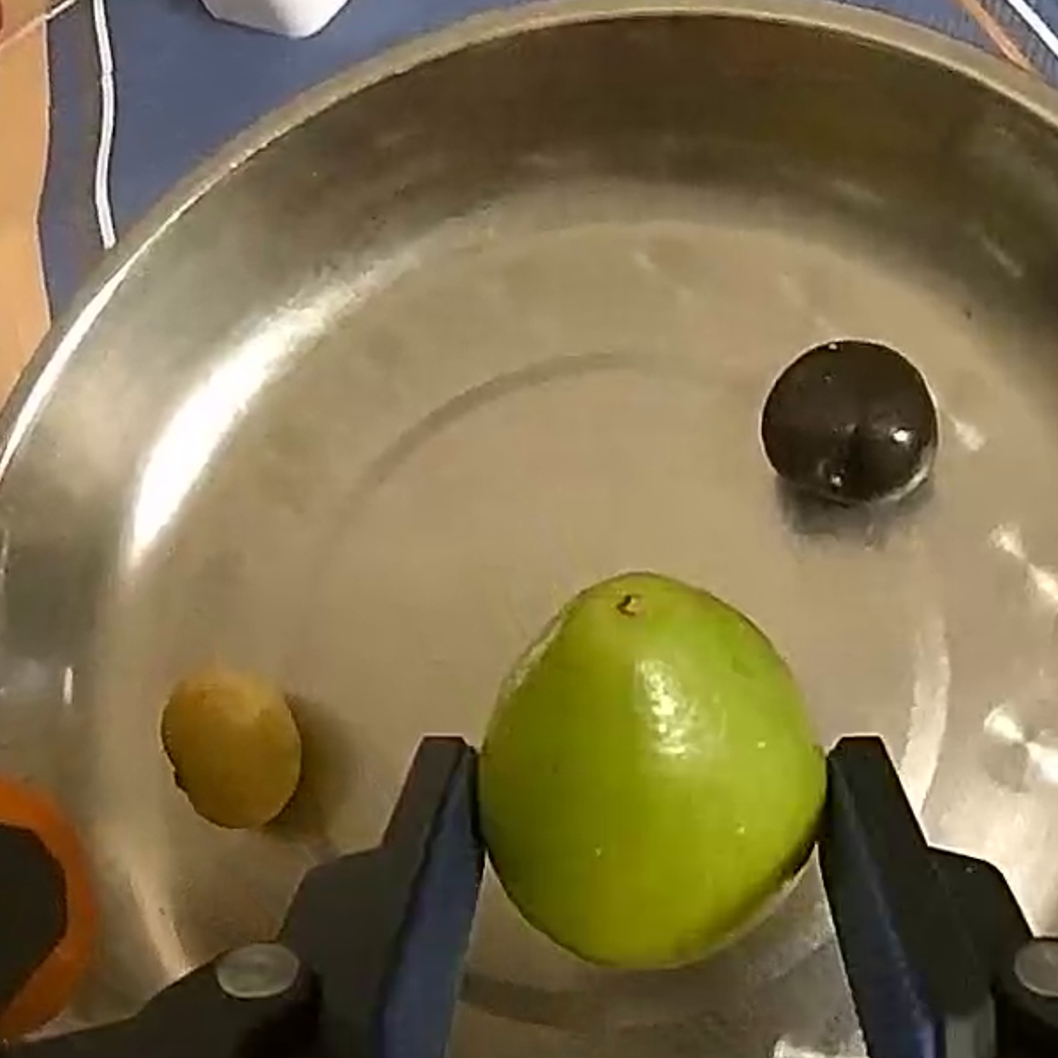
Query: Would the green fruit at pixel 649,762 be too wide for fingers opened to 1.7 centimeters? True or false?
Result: true
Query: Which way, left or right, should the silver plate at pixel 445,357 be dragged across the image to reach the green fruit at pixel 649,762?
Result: right
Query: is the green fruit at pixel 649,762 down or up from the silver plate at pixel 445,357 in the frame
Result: down
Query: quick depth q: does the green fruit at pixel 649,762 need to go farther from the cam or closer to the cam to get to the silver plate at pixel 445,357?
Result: farther
